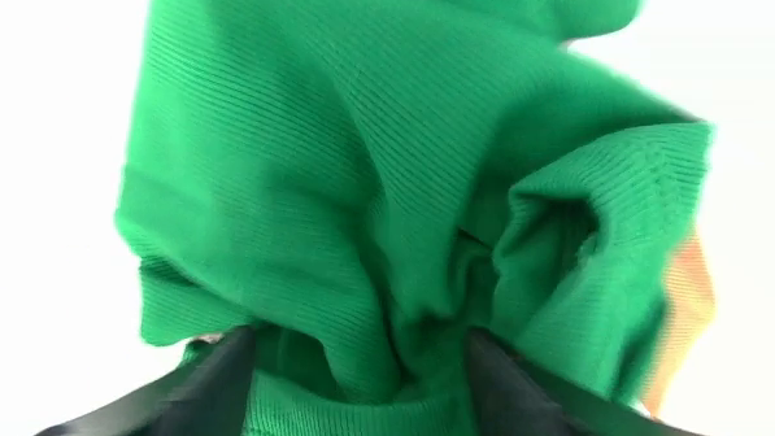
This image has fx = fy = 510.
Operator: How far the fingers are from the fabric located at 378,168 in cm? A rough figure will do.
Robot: My estimate: 5cm.
